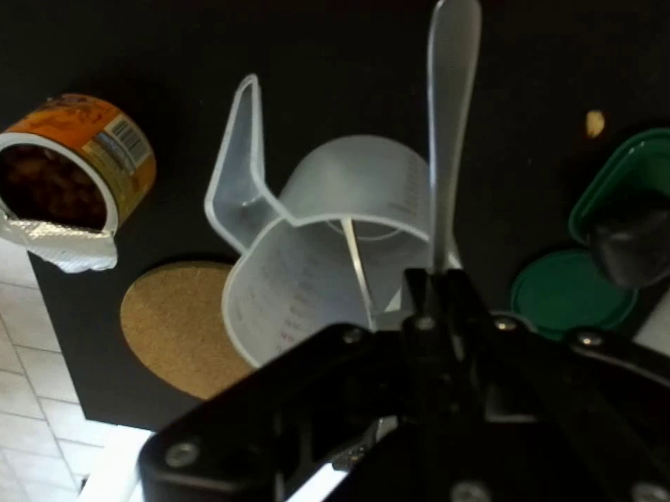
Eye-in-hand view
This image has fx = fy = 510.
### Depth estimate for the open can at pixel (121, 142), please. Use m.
0.319 metres.

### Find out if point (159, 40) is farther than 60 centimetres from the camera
No.

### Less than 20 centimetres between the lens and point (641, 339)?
No.

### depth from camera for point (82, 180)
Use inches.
13.1 inches.

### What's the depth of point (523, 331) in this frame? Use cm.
12.6 centimetres.

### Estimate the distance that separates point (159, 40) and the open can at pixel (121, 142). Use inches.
2.6 inches.

